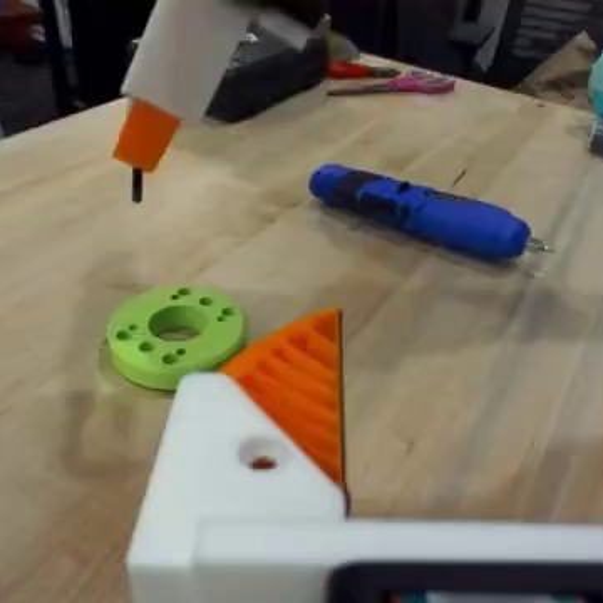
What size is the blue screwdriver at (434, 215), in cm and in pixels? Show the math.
Real size ≈ 22.8 cm
Edges: (312, 179), (550, 250)
Apparent size = √((550 − 312)² + (250 − 179)²) = 248 px
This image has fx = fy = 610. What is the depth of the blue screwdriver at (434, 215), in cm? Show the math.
Depth = focal length × real size / apparent size = 610 × 22.8 / 248 = 56.1 cm
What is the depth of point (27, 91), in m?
3.130
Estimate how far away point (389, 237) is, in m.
0.555
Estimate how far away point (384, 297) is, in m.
0.482
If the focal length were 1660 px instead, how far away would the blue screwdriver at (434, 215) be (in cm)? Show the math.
Depth = focal length × real size / apparent size = 1660 × 22.8 / 248 = 152.6 cm
